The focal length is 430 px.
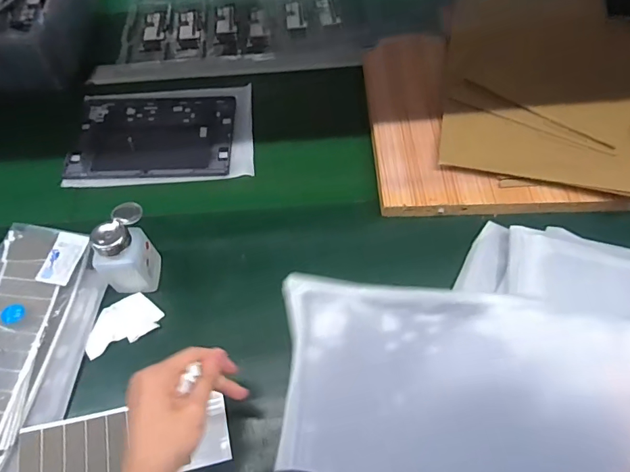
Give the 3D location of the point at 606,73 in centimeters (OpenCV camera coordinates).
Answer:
(44.4, -24.8, 68.5)

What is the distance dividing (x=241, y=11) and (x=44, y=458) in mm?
815

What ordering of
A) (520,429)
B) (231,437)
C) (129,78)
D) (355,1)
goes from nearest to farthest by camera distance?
(520,429)
(231,437)
(129,78)
(355,1)

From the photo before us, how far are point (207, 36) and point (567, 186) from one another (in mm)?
663

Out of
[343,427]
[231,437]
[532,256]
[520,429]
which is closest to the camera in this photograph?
[520,429]

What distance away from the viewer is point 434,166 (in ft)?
2.02

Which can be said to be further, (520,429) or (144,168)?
(144,168)

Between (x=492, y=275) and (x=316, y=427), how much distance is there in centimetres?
29.7

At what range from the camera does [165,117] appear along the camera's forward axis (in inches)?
28.28

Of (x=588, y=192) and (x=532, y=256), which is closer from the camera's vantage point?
(x=532, y=256)

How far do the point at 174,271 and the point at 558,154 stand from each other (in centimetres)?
54.7

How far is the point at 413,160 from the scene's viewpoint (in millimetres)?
626

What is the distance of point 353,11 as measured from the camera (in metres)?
0.86

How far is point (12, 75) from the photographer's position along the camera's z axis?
719 millimetres

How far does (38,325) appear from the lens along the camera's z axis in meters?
0.50

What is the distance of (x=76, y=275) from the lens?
53.5 cm

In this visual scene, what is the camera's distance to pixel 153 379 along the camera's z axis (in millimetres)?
355

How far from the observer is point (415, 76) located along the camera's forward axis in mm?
718

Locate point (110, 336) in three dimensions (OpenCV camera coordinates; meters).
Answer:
(-0.249, 0.123, 0.517)

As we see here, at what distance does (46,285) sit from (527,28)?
0.79 meters

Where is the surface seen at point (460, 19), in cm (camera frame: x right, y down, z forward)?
(24.8, -37.0, 76.1)

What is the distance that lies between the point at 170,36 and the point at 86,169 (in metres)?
0.33

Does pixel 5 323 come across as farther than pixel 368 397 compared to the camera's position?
Yes
